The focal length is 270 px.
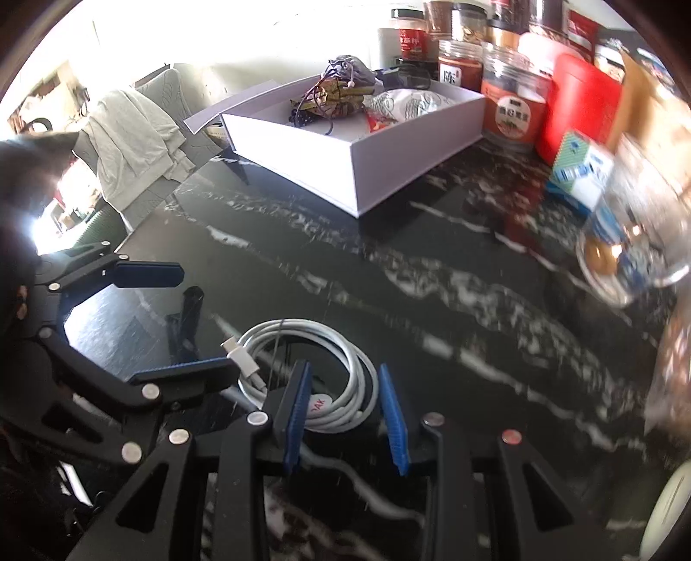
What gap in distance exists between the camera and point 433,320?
0.145 m

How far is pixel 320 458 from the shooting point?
0.373 ft

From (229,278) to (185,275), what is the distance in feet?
0.154

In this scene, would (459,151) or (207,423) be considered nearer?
(207,423)

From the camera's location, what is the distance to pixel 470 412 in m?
0.116

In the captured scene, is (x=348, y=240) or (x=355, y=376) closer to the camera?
(x=355, y=376)

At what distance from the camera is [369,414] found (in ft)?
0.401

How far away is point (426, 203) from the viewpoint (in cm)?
19.5

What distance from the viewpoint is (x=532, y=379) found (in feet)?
0.387

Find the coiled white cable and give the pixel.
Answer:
(340, 367)

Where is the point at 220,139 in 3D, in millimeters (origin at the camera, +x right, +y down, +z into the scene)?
(-479, -618, 815)

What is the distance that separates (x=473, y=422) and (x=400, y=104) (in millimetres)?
296

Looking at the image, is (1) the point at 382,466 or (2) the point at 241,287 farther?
(2) the point at 241,287

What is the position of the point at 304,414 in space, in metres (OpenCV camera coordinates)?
(-0.014, 0.041, 0.087)

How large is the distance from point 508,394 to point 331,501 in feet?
0.350

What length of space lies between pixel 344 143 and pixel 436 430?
0.158 m

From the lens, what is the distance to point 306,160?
190 millimetres

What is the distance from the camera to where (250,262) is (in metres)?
0.183
